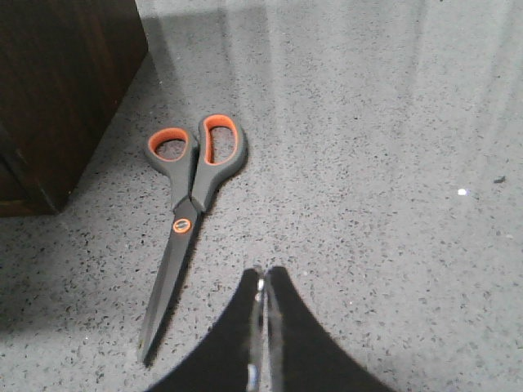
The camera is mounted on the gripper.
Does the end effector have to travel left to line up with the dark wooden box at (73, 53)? yes
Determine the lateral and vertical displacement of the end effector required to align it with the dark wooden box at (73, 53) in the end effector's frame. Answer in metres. left by 0.136 metres, then up by 0.059 metres
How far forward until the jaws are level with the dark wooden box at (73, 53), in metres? approx. 0.212 metres
